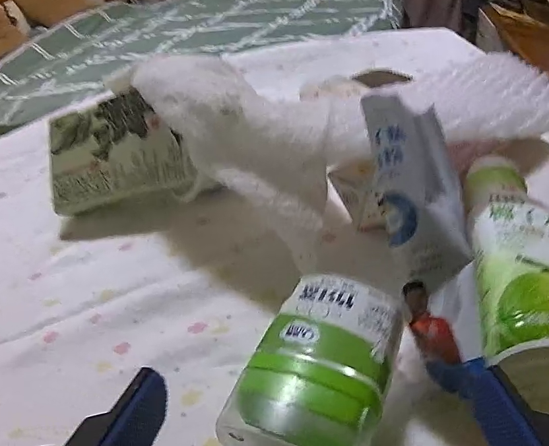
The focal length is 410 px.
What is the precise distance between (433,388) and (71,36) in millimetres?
2325

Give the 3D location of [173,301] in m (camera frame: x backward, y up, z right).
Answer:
(-0.208, -0.040, -0.054)

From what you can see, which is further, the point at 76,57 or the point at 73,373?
the point at 76,57

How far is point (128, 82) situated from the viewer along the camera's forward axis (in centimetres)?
25.2

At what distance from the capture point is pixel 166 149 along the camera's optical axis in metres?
0.248

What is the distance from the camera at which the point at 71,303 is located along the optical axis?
0.708 ft

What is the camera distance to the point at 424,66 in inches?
16.81

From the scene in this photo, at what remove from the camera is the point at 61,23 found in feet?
6.228

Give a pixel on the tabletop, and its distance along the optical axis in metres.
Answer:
(88, 307), 0.211 metres

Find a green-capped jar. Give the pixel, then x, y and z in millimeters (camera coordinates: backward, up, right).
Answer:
(319, 373), at (-117, -45, 13)

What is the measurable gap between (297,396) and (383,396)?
30 mm

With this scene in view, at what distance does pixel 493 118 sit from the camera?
17.5 cm

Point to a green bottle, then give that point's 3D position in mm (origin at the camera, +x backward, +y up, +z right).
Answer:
[530, 287], at (-123, -21, 91)

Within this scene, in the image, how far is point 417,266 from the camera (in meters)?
0.140

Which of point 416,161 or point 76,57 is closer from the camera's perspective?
point 416,161

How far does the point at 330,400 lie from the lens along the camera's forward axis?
0.110 meters

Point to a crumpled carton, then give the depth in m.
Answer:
(418, 188), 0.143 m

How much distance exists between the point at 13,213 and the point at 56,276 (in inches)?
4.61

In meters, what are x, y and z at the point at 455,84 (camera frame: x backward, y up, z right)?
(-0.204, 0.081, 0.100)

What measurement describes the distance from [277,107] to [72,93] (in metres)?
1.151

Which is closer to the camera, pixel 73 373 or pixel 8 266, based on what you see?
pixel 73 373
